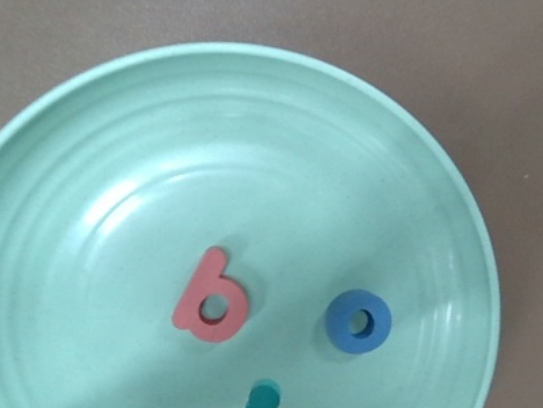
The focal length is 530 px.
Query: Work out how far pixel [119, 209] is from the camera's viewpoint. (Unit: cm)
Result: 18.9 cm.
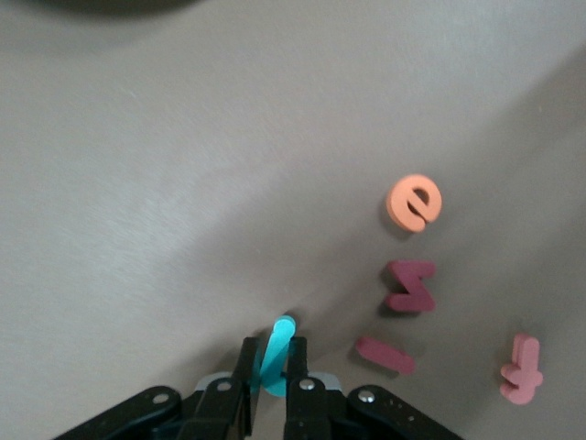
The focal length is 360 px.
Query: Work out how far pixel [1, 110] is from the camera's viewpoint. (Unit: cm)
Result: 15.9 cm.
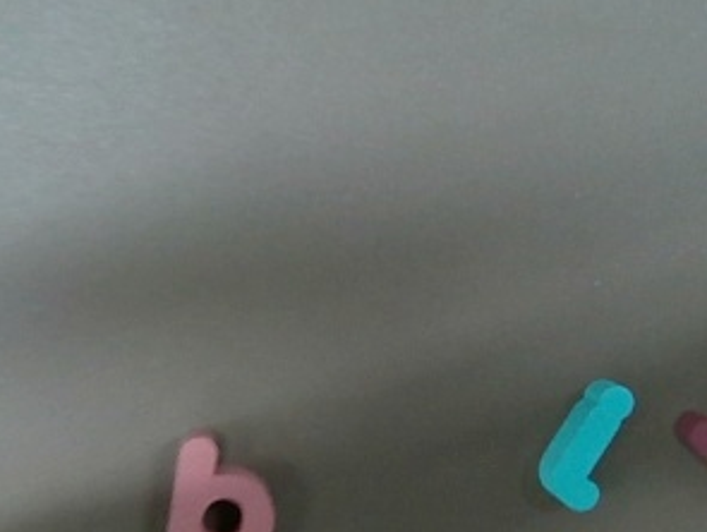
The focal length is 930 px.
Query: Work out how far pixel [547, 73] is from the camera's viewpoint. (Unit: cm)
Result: 23.3 cm.
